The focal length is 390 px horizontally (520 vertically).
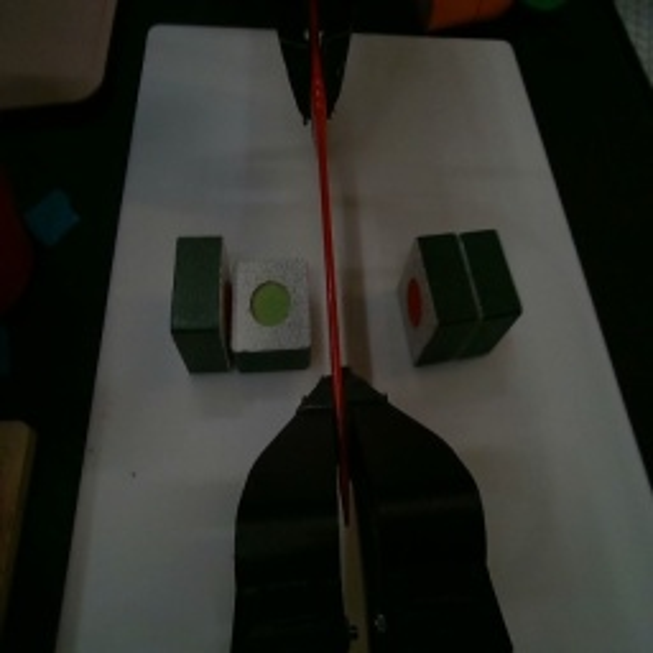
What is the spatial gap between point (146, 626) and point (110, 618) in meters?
0.01

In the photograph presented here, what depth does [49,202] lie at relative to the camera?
0.20 meters

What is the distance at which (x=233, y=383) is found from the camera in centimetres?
17.5

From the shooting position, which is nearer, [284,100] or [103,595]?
[103,595]

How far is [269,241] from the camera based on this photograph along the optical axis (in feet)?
0.66

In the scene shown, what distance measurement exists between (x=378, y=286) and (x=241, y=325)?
0.07 m

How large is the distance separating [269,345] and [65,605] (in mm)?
105

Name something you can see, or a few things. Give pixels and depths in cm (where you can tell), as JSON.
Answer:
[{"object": "white board", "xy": [154, 473]}, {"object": "red knife", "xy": [327, 233]}, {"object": "sushi", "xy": [243, 304], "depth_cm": 16.3}]

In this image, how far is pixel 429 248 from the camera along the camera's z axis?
16.4 cm

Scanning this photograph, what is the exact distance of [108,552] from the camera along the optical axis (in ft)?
0.50

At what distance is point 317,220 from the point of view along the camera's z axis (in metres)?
0.21

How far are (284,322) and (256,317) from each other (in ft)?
0.04

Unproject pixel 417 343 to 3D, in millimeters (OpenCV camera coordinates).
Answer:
(40, 3, 176)

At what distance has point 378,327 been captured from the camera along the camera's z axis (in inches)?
7.49

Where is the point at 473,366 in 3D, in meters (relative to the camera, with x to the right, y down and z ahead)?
(0.071, 0.012, 0.189)

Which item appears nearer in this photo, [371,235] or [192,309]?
[192,309]

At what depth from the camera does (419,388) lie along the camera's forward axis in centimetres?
18.2

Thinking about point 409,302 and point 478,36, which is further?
point 478,36
